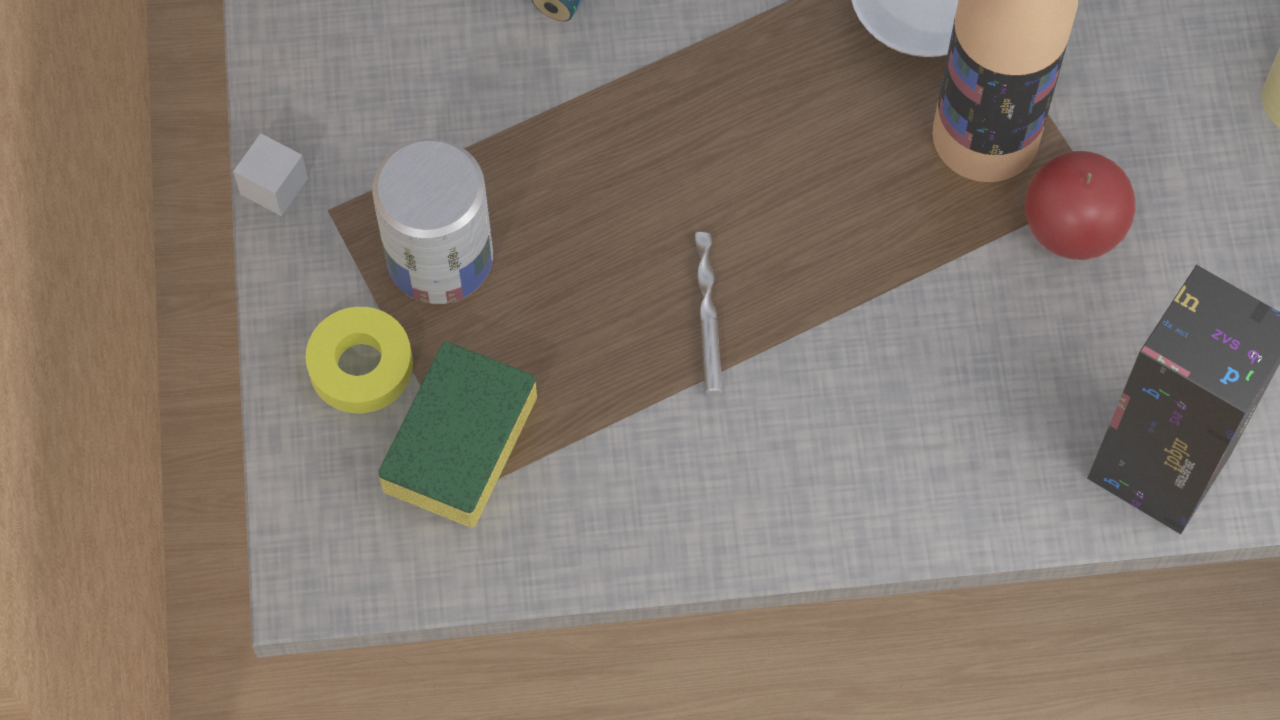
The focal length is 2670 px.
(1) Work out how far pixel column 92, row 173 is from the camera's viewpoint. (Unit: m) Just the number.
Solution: 2.29
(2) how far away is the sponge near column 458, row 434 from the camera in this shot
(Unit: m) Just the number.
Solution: 1.76
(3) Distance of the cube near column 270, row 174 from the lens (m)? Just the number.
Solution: 1.84
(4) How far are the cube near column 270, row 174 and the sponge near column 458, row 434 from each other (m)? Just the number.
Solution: 0.24
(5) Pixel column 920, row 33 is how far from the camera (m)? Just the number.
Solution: 1.92
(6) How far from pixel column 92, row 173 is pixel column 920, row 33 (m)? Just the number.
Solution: 0.77
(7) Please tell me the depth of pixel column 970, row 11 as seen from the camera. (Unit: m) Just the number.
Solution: 1.71
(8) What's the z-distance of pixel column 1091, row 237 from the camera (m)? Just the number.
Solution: 1.80
